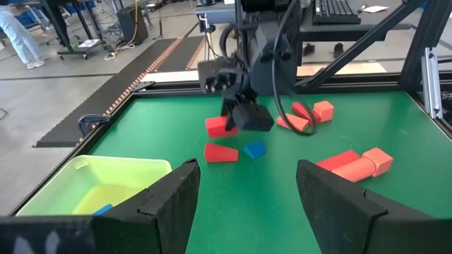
Operator: If the image were rotated 180 degrees in its own plane, which side of the small blue block located at (255, 150) would the red bar block located at (349, 156) be on, left or right?
Robot: left
Operator: Would cropping away the left half of this picture keep the red bar block located at (349, 156) in view?
Robot: yes
